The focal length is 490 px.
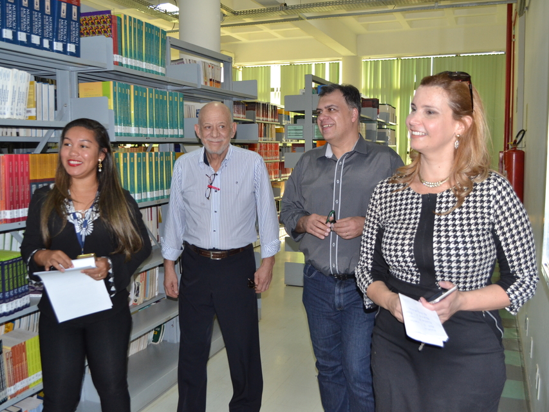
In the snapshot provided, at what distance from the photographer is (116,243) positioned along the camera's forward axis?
1.99 m

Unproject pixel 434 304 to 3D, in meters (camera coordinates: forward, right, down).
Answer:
(1.26, 0.41, 0.25)

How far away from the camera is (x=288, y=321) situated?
4.36 m

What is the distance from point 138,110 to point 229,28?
837 cm

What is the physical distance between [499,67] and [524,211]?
1028 cm

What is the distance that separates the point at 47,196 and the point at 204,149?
843mm

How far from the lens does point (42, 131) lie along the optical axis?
8.99 feet

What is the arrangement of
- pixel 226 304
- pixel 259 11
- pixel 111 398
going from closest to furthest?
pixel 111 398, pixel 226 304, pixel 259 11

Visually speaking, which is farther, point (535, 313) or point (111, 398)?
point (535, 313)

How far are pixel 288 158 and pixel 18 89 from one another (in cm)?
337

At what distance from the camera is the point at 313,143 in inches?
219

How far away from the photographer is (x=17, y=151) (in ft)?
9.53

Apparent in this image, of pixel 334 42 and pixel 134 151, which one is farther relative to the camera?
pixel 334 42

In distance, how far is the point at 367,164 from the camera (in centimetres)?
221

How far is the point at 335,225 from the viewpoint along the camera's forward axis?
2.05 m

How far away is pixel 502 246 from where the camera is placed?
1349 millimetres

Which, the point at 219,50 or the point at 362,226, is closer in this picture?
the point at 362,226

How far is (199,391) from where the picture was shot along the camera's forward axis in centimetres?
242

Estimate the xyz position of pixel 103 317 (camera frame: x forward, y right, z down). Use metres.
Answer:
(1.90, -0.68, 0.44)

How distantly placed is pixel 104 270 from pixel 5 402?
90cm

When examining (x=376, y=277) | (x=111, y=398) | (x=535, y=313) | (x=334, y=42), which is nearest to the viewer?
(x=376, y=277)

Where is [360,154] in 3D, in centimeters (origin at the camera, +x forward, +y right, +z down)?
(224, 40, -24)

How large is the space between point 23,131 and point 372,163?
1.88m
